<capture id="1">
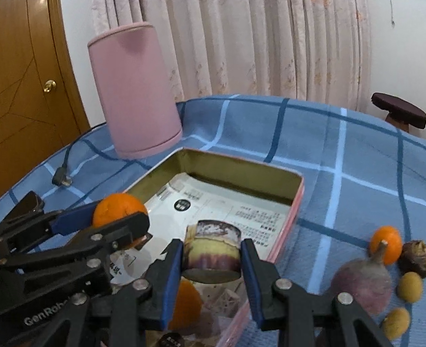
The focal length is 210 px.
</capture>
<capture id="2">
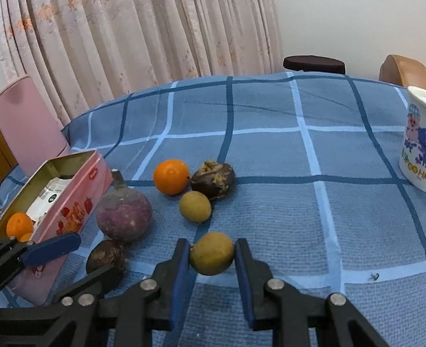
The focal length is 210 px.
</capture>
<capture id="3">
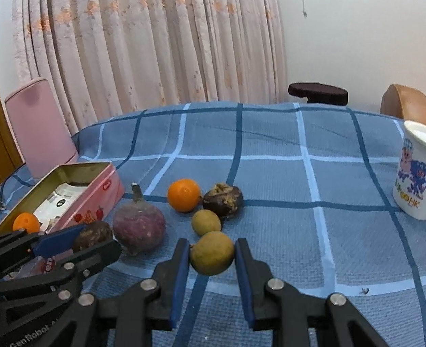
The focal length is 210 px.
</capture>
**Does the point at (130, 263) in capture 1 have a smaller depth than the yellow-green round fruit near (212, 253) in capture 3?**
No.

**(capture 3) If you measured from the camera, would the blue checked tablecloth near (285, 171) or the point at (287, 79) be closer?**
The blue checked tablecloth near (285, 171).

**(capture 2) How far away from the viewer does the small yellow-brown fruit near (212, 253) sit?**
0.10 m.

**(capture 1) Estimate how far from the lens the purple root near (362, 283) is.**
0.09 m.

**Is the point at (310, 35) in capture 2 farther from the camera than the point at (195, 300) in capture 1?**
Yes.

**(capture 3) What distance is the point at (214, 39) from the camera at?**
1.37 m.

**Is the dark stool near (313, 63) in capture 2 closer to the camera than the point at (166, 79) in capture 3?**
No.

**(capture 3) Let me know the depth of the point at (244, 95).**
1.83 m.

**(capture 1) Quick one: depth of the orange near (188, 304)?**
0.11 m.

